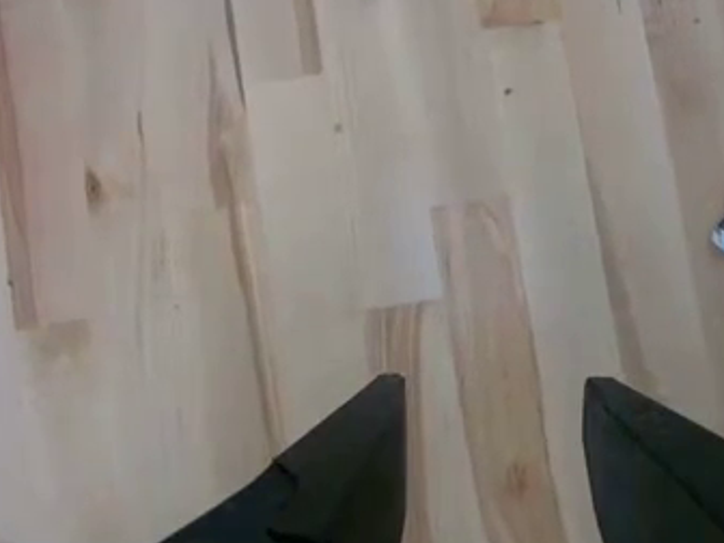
Please report the distance between the lens and the spot at pixel [149, 175].
Roughly 15 inches
I'd like the distance from the camera to the spot at pixel [537, 188].
Roughly 14 inches
camera to the spot at pixel [46, 128] distance pls
Roughly 15 inches
Does the spot at pixel [526, 205] lie beyond 7.9 inches of the camera?
Yes
Does the gap between the lens and the spot at pixel [391, 287] exceed 7 inches?
Yes
Camera-to-spot at pixel [63, 423] range?
Roughly 15 inches
